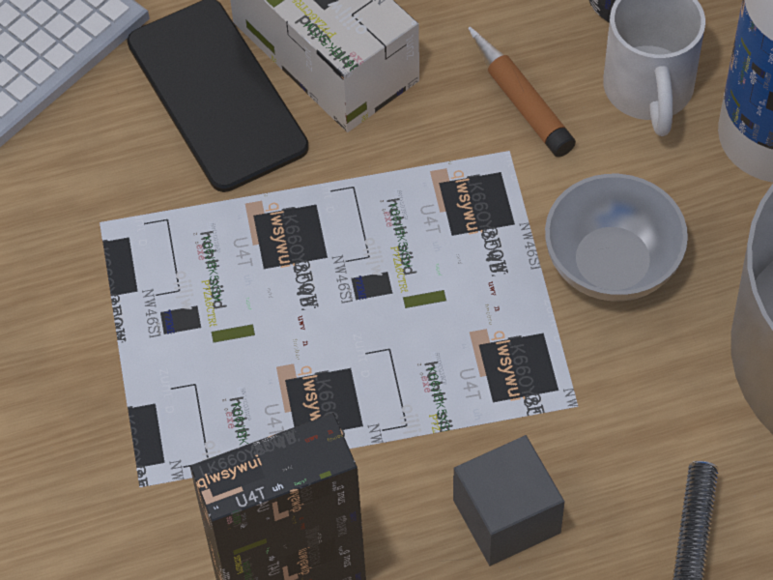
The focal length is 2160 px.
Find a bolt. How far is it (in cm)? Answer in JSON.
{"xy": [696, 521], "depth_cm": 137.4}
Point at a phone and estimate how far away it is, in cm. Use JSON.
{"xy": [217, 95], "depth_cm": 157.0}
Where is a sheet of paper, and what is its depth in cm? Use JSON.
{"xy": [333, 313], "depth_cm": 148.6}
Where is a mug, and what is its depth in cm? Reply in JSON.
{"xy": [653, 74], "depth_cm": 151.3}
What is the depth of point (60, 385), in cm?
146.3
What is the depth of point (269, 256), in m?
1.510
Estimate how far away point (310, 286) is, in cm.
149.7
